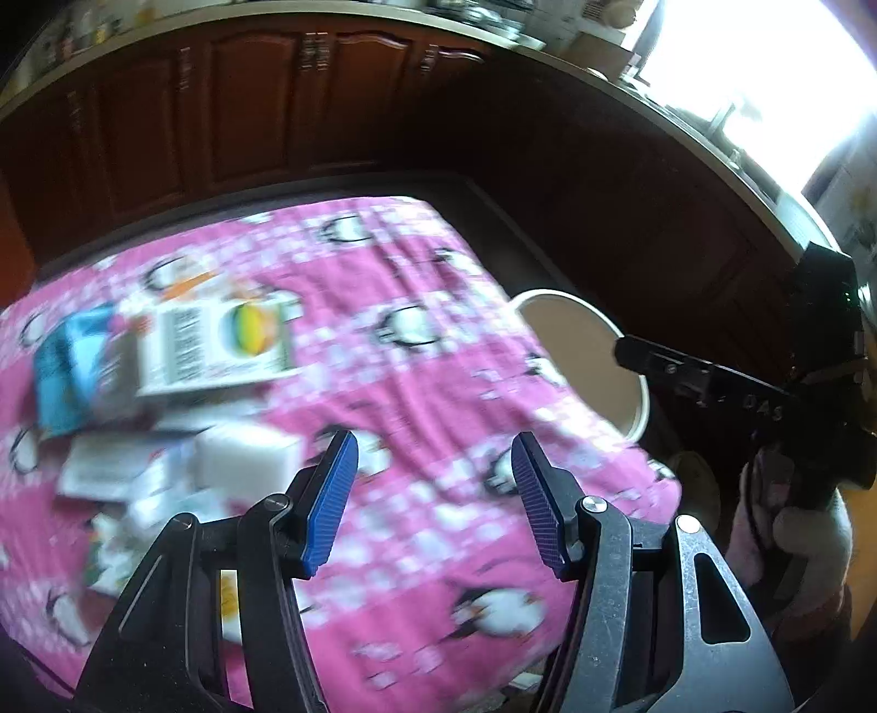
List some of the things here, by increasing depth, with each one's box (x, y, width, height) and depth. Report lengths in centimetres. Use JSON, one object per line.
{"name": "white cardboard box", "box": [138, 292, 163, 104], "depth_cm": 15.4}
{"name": "pink penguin tablecloth", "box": [0, 197, 680, 516], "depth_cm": 16.0}
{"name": "round beige basin", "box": [511, 290, 139, 151], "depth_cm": 56.1}

